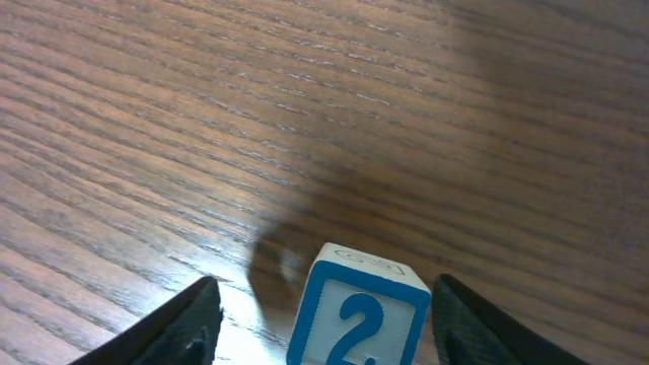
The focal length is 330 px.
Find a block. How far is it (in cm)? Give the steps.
Location: (366, 295)
Opposite edges: (302, 301), (421, 334)
Apparent size = √((421 - 302)² + (334 - 301)²) = 123 px
Real size ≈ 2.9 cm
Depth = focal length · real size / apparent size = 330 · 2.9 / 123 = 7.8 cm
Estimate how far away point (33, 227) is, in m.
0.12
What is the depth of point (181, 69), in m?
0.12
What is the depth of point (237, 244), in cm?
11.5
